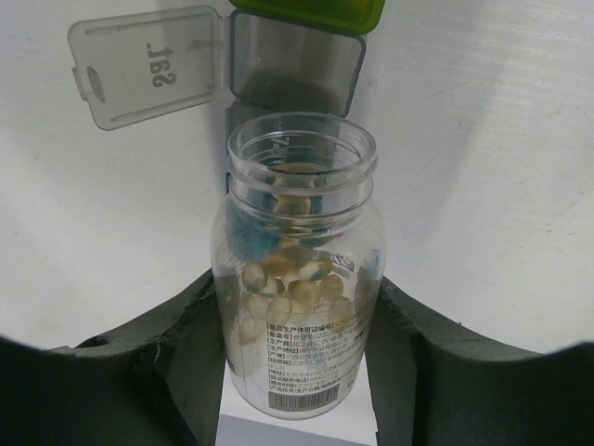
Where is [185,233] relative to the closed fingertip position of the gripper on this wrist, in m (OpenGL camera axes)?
(-0.068, 0.014, -0.069)

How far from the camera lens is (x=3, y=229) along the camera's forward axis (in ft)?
0.844

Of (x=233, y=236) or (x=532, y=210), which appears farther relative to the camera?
(x=532, y=210)

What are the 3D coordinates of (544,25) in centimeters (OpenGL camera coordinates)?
(7.2, 5.8, -10.4)

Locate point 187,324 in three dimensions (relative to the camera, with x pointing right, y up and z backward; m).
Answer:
(-0.026, -0.023, -0.086)

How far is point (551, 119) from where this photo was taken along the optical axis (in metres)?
0.125

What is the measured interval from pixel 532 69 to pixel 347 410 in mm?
447

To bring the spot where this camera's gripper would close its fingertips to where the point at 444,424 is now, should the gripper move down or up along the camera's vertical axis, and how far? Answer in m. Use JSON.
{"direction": "down", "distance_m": 0.017}

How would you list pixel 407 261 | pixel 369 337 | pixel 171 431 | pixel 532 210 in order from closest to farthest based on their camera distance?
pixel 171 431 < pixel 369 337 < pixel 532 210 < pixel 407 261

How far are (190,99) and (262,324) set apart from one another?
6.9 cm

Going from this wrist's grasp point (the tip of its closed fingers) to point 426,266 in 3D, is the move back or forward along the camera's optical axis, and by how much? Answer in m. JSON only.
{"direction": "forward", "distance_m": 0.051}

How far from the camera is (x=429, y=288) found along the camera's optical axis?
216mm

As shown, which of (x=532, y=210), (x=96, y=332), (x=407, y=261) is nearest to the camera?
(x=532, y=210)

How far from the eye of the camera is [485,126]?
0.132 metres

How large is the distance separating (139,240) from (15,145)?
8.2 centimetres

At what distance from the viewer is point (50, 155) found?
18.7 cm

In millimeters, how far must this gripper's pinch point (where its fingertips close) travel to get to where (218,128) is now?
69

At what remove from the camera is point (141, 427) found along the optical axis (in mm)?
68

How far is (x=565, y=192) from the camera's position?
147mm

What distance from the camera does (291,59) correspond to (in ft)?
0.388

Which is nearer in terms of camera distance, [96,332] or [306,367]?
[306,367]

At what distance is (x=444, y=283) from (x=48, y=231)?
0.260 meters

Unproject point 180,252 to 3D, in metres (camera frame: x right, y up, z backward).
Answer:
(-0.076, -0.017, -0.236)

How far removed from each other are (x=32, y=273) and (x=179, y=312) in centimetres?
29.4

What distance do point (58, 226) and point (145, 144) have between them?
0.391ft

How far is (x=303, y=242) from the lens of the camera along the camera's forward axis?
90 mm
